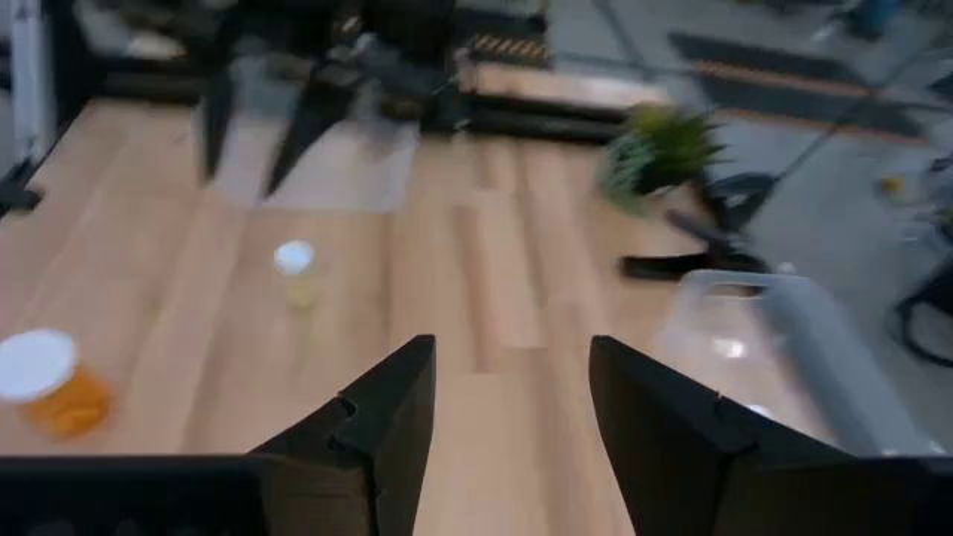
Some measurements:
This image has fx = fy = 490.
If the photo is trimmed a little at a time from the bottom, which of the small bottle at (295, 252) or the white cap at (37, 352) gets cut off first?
the white cap

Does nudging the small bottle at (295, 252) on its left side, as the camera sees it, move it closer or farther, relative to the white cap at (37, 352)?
farther

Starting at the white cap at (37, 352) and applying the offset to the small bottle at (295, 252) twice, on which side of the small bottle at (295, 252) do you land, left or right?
right

